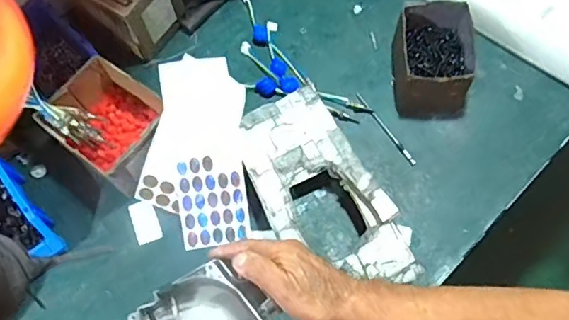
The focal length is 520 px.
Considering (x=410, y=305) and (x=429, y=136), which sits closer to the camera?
(x=410, y=305)

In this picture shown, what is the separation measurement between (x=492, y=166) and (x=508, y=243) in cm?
75.5

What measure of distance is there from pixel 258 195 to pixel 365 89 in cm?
25.9

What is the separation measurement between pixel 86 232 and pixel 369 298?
0.479m

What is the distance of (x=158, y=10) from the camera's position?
2.648 feet

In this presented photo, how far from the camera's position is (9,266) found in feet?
0.647

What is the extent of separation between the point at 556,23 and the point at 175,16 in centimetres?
61.5

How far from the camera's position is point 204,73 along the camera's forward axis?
0.729 meters

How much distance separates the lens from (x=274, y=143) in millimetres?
738

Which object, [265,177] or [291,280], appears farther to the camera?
[265,177]

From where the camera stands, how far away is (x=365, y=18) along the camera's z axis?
882 mm

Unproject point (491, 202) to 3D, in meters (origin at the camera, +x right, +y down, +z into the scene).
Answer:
(0.301, 0.061, 0.756)

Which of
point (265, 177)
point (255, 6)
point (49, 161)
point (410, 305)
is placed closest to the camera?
point (410, 305)

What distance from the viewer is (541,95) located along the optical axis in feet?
2.678

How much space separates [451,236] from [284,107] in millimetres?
302

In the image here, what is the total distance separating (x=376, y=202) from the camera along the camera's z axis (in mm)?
695

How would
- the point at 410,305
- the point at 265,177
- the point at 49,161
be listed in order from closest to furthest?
1. the point at 410,305
2. the point at 265,177
3. the point at 49,161

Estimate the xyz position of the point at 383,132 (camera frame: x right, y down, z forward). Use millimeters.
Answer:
(153, -43, 805)

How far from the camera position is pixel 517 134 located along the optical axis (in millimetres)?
800

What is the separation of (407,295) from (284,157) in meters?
0.320

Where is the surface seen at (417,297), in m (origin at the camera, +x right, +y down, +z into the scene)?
(0.114, 0.119, 0.448)

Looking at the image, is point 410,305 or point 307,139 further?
point 307,139

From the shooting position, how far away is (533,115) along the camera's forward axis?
808 mm
